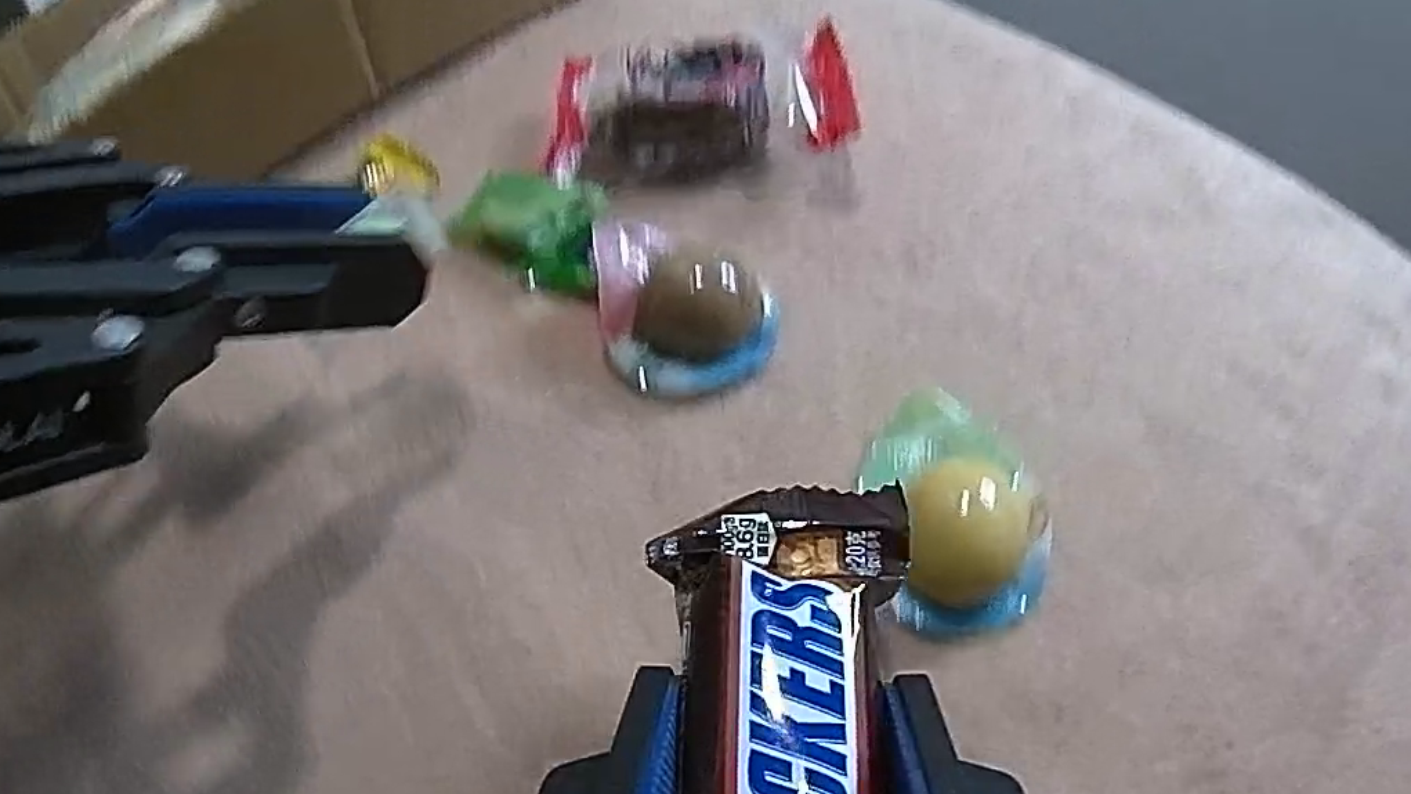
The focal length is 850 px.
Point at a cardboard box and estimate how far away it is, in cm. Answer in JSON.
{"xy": [346, 10], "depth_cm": 21.1}
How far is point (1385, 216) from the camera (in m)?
0.545
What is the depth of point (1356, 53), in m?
0.471
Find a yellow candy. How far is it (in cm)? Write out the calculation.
Pixel: (974, 522)
Edge pixels: (971, 458), (979, 603)
Span in pixels = sqrt((979 - 971)^2 + (603 - 458)^2) = 145 px
Actual span ≈ 2.9 cm
Distance from the camera = focal length * actual span / span in pixels = 850 * 2.9 / 145 = 17.0 cm
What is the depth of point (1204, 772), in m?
0.148
